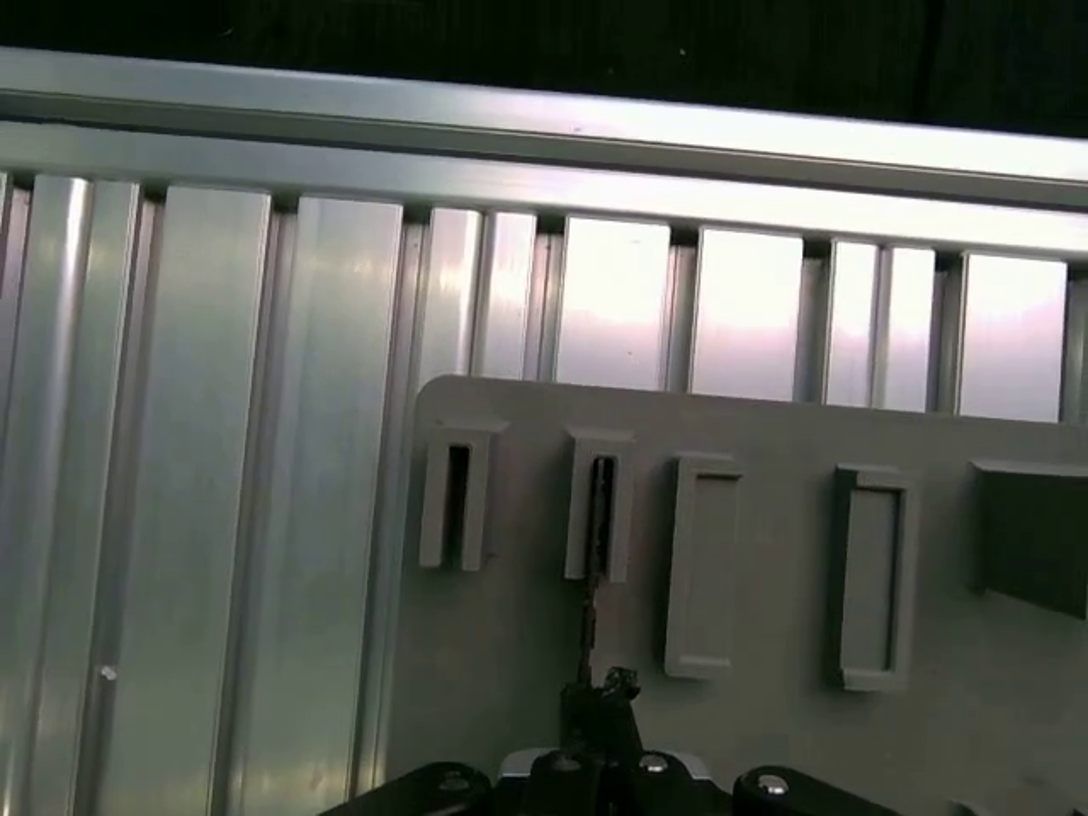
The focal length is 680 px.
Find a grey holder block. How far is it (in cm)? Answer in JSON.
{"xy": [1032, 505], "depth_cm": 16.9}
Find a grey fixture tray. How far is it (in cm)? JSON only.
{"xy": [844, 594], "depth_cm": 18.0}
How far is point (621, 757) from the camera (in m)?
0.120
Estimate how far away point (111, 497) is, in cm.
19.3
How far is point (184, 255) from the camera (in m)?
0.195
